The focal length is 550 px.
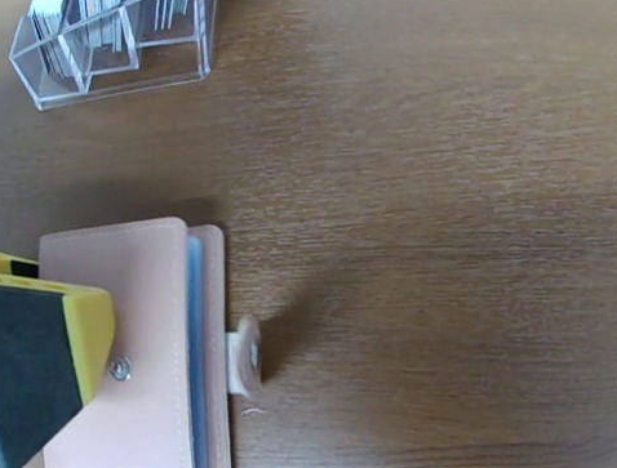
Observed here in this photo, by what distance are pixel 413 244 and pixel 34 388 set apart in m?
0.14

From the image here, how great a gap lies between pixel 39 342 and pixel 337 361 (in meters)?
0.10

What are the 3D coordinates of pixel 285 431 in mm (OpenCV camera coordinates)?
(-8, 71, 187)

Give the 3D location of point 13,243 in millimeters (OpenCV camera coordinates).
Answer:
(-141, 3, 232)

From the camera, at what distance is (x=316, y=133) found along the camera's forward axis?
0.692 ft

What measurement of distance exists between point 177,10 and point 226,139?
2.26 inches

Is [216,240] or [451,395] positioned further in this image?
[216,240]

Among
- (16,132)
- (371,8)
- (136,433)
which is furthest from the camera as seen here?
(16,132)

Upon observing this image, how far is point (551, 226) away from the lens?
18.4cm

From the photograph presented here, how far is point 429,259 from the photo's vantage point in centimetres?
19.1

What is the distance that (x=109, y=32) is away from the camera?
7.96 inches

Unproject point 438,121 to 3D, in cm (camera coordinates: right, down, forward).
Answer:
(4.9, -4.3, 20.2)

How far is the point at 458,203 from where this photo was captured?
0.19 metres

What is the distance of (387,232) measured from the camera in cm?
19.6

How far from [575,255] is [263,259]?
4.55 inches

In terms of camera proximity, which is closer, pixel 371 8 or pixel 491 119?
pixel 491 119

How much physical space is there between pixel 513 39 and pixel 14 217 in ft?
0.79

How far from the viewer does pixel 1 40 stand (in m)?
0.27

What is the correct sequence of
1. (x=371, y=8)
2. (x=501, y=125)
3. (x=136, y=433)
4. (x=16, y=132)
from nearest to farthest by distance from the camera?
1. (x=136, y=433)
2. (x=501, y=125)
3. (x=371, y=8)
4. (x=16, y=132)

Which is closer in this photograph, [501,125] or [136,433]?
[136,433]

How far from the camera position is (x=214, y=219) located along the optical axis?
0.21 meters

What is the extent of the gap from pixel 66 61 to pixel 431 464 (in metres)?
0.23

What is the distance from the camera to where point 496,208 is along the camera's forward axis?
7.48 inches
